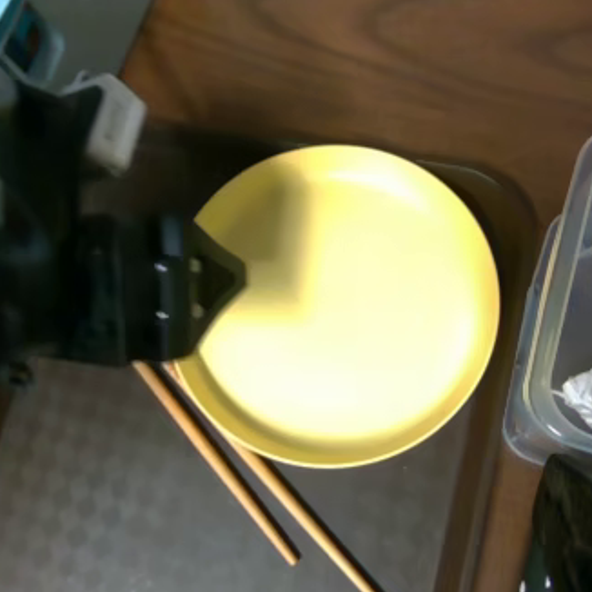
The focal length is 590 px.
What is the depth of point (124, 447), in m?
0.354
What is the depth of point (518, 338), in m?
0.314
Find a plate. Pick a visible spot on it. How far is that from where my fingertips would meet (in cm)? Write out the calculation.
Where the fingertips would meet: pixel (234, 504), depth ≈ 9.5 cm
Plate: pixel (336, 364), depth ≈ 33.7 cm
Ahead = object depth - fingertip depth = 33.7 - 9.5 = 24.2 cm
Right of the fingertips ≈ 5.8 cm
Down from the fingertips ≈ 0.9 cm
Distance = √(ahead² + right² + down²) = √(24.2² + 5.8² + 0.9²) = 24.9 cm
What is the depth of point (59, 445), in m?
0.364
